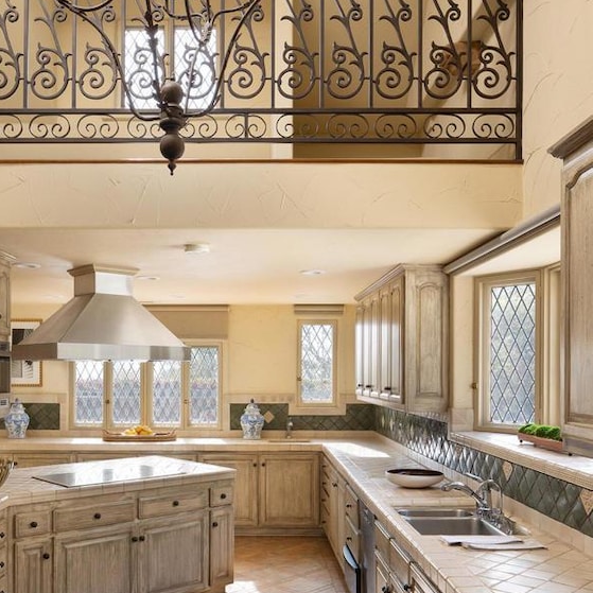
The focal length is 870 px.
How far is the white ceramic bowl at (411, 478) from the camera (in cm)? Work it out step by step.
Endpoints: (386, 478), (444, 478)
Physical span ≈ 36.4 cm
Span in pixels = 444 - 386 = 58 px
Distance = focal length · physical span / span in pixels = 870 · 36.4 / 58 = 546.0 cm
